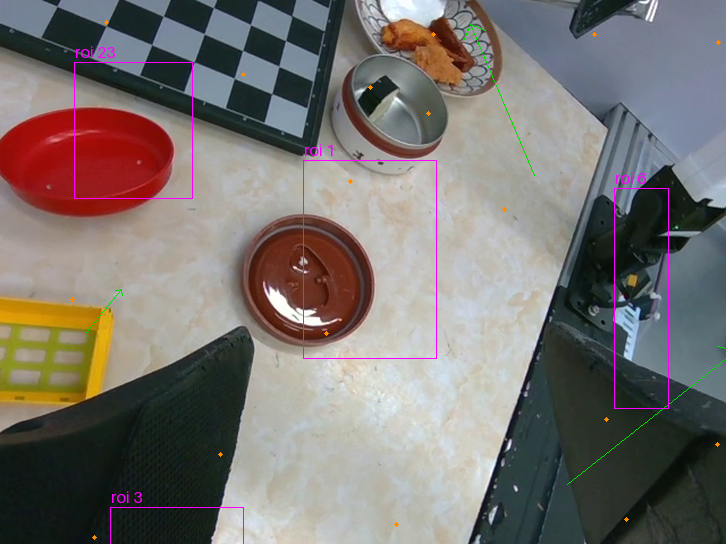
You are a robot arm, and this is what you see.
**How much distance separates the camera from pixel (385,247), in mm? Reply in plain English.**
That's 490 mm.

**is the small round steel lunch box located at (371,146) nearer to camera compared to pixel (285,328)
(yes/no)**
No

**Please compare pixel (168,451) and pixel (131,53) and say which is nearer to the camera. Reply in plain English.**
Pixel (168,451) is nearer the lens.

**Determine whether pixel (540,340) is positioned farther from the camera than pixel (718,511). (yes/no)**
Yes

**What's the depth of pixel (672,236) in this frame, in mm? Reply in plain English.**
Estimated at 518 mm.

